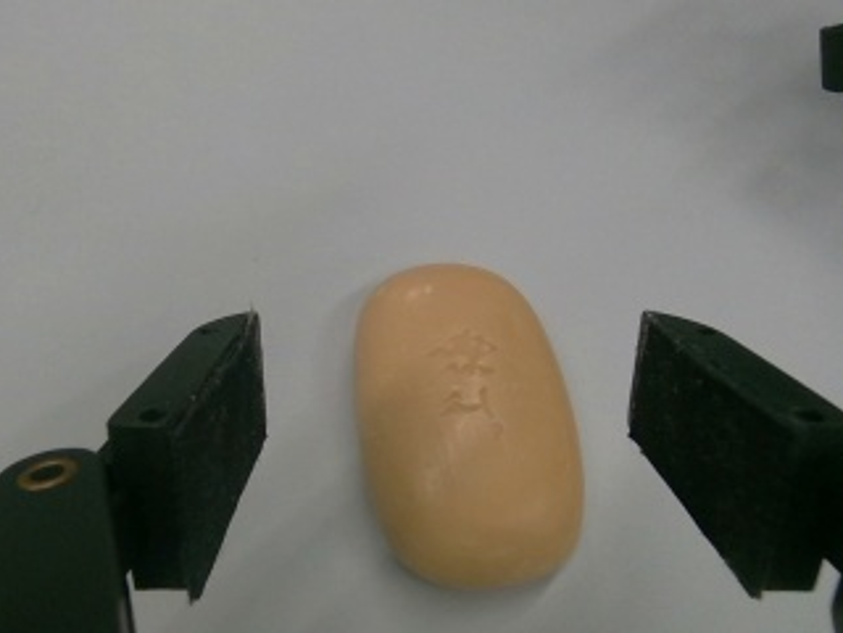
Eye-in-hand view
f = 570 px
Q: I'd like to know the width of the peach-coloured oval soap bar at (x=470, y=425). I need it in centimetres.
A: 5.8 cm
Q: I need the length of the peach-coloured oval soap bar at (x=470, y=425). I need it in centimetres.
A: 8.8 cm
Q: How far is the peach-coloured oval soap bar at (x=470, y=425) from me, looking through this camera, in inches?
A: 5.6 in
